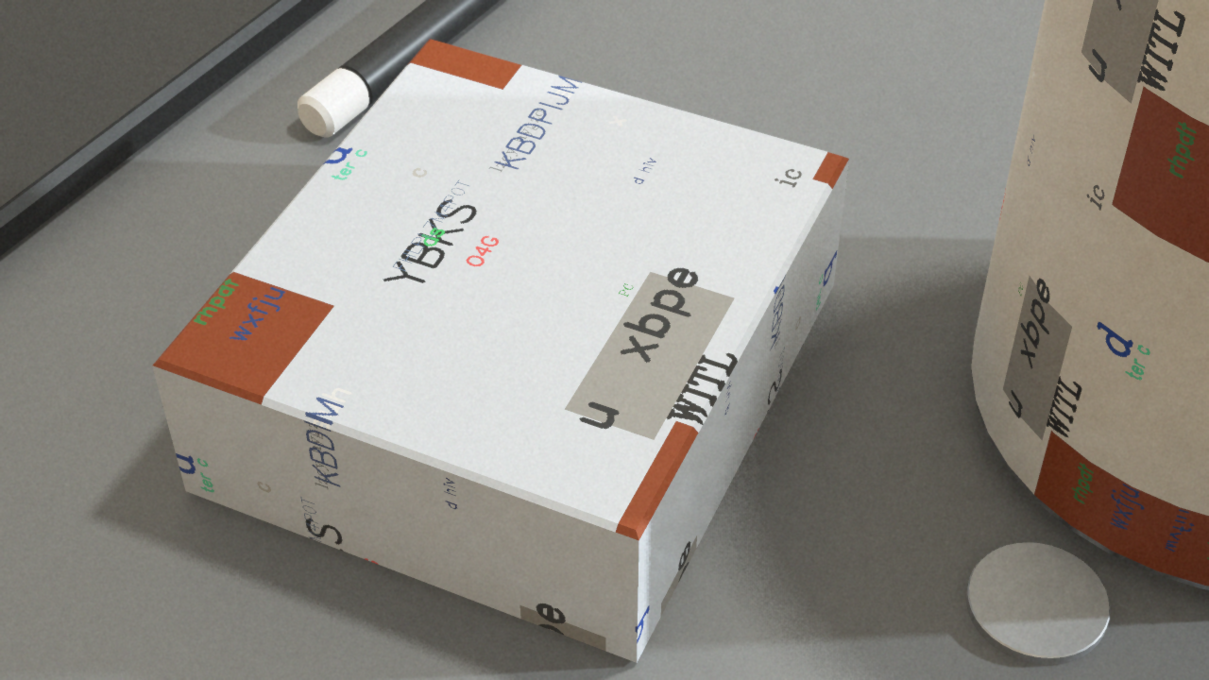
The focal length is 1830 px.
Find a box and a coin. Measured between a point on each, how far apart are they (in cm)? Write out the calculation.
Box: at (512, 340), depth ≈ 24.6 cm
Coin: at (1038, 603), depth ≈ 24.8 cm
Gap across the image ≈ 8.0 cm
Depth gap = 24.8 − 24.6 = 0.2 cm
Distance = √(gap across the image² + depth gap²) = √(8.0² + 0.2²) = 8.0 cm
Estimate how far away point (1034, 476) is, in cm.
25.5
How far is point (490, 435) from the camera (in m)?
0.234
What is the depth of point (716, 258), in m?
0.257
